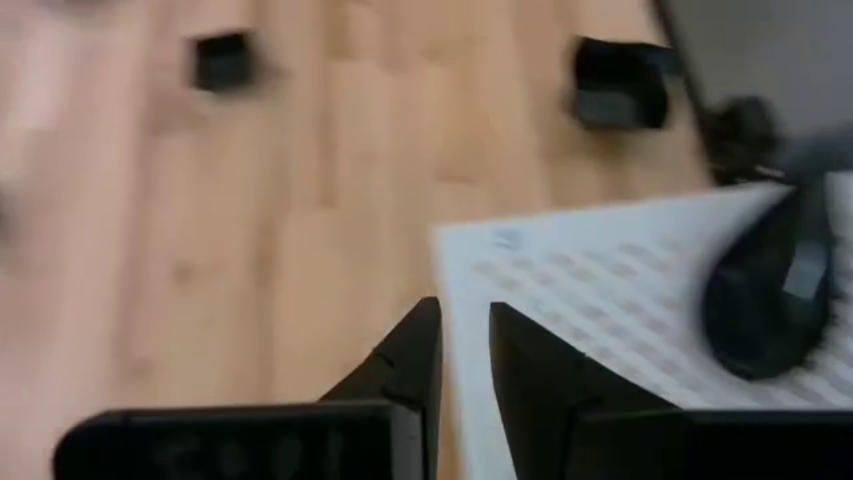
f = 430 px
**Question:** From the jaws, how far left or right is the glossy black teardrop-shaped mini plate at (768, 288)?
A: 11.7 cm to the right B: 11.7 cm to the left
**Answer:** A

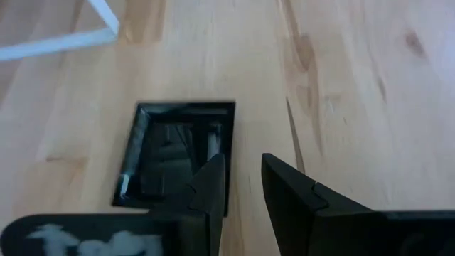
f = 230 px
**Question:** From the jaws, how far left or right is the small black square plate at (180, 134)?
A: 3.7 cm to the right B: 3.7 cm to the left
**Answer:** B

